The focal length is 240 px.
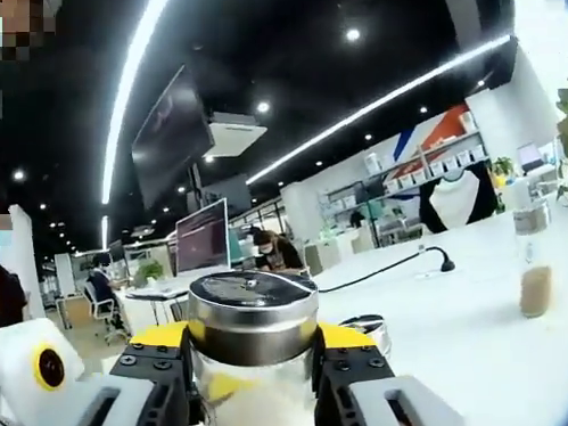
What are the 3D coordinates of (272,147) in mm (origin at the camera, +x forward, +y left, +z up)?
(4891, 219, 1365)

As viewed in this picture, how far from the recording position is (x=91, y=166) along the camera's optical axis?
10.010 ft

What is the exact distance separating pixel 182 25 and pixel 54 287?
21.246ft

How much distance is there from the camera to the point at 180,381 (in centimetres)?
5.6

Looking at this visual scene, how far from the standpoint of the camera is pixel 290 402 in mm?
81

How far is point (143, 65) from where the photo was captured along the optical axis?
1943mm

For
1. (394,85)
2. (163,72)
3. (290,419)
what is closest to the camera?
(290,419)

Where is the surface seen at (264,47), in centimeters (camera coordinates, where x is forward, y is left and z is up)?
(232.0, 16.0, 193.3)

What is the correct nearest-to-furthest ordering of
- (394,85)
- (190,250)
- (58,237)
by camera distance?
(190,250) → (394,85) → (58,237)

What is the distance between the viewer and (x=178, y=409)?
0.05m

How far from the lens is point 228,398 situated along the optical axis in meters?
0.08

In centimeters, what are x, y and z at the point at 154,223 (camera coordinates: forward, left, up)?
(545.3, 326.5, -26.9)

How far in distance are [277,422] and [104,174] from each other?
3.97m

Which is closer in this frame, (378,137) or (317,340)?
(317,340)

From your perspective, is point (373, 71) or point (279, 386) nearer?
point (279, 386)

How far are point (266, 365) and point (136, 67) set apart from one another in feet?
7.26

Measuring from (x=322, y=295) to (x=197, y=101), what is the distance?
0.68m

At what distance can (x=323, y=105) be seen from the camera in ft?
12.73

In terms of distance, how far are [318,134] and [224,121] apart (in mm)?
1844

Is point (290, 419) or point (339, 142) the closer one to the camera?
point (290, 419)

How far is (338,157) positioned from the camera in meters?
6.04

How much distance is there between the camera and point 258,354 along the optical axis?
0.252ft

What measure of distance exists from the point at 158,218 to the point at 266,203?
2.84 metres
